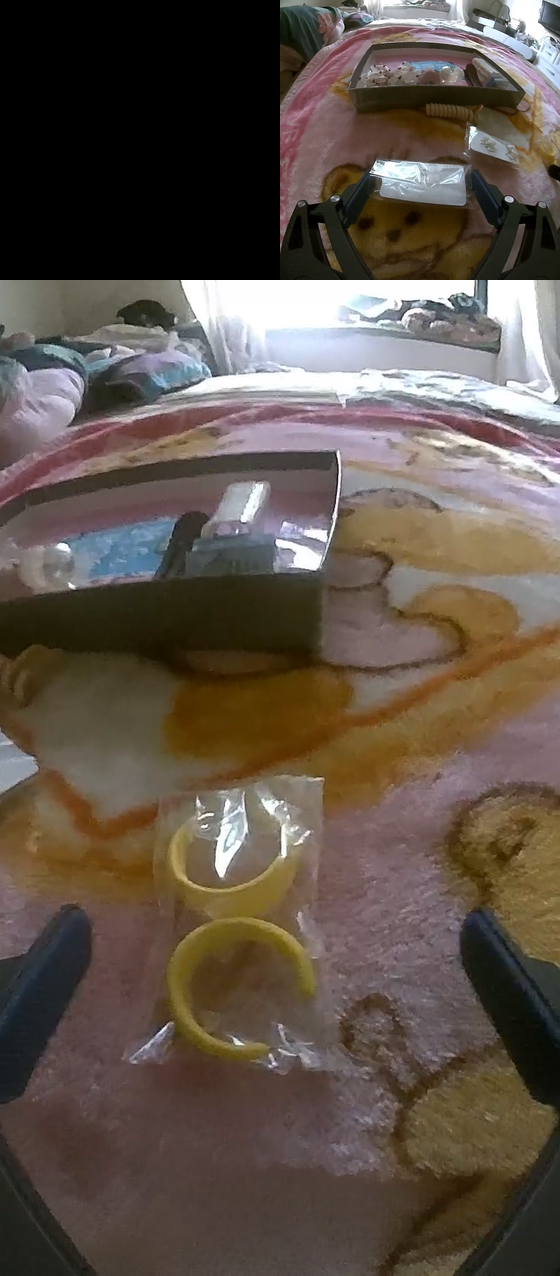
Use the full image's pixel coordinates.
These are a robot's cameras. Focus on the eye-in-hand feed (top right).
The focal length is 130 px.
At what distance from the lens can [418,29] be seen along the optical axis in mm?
493

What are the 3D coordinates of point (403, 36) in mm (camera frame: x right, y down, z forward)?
(-71, -432, 427)

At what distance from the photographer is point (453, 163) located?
131 mm

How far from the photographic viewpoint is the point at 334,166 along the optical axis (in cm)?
11.9

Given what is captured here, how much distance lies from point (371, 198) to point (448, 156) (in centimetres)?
8.7

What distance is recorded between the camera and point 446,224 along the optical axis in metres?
0.10

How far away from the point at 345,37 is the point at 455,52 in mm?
489

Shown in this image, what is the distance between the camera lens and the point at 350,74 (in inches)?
9.32

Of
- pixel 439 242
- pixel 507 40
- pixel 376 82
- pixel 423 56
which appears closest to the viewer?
pixel 439 242

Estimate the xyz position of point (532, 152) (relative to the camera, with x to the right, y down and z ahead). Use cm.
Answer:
(16.9, 1.9, 14.6)

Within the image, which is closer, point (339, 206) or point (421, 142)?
point (339, 206)

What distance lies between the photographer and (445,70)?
0.18 metres

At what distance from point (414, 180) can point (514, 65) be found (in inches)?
24.27

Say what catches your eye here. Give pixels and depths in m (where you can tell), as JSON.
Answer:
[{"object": "cream beaded bracelet", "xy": [449, 110]}, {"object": "white card", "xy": [421, 185], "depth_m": 0.106}, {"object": "floral quilt", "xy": [292, 30]}, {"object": "flower earring card", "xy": [493, 149], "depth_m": 0.127}, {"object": "grey box", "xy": [437, 99], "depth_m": 0.171}]

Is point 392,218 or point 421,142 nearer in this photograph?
point 392,218

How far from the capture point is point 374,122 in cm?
15.9

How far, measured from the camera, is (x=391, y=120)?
0.16 m

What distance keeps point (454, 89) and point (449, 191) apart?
12.4cm
